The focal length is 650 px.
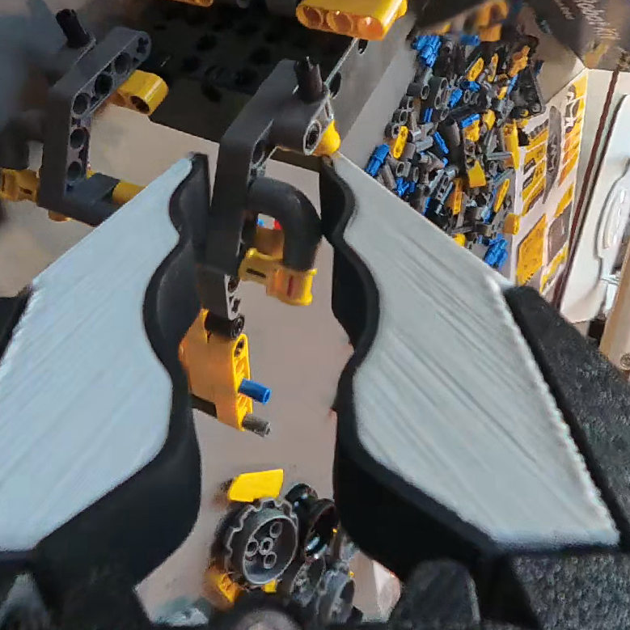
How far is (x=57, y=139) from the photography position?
144 mm

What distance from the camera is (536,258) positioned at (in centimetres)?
54.1

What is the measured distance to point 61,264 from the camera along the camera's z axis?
0.322 feet

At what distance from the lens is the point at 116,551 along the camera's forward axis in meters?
0.069

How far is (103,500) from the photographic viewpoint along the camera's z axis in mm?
68

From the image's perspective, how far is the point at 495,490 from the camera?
73mm

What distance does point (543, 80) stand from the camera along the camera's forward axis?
1.440 ft

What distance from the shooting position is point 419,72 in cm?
30.4
